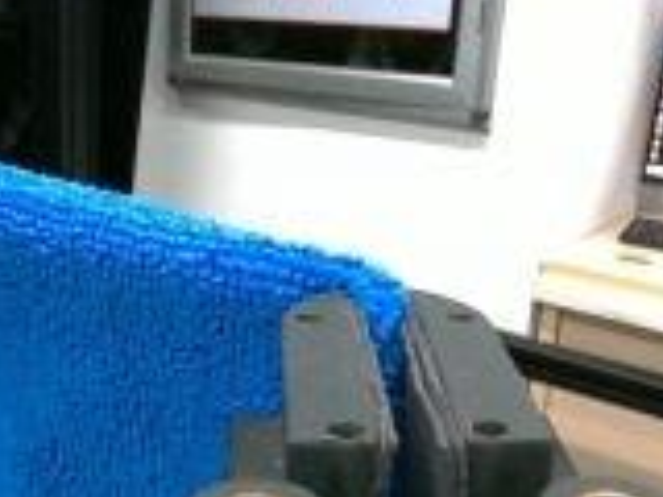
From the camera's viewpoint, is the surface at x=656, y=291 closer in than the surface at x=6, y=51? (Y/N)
Y
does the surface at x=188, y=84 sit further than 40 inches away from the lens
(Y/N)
Y
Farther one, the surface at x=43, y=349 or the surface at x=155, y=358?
The surface at x=43, y=349 is farther.
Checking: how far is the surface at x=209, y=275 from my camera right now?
Somewhere near 4.8 inches.
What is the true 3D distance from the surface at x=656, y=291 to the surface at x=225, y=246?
Close to 47.6 inches.
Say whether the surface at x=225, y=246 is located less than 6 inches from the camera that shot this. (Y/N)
Y
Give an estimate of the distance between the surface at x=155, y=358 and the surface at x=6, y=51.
I'd say 57.4 inches.
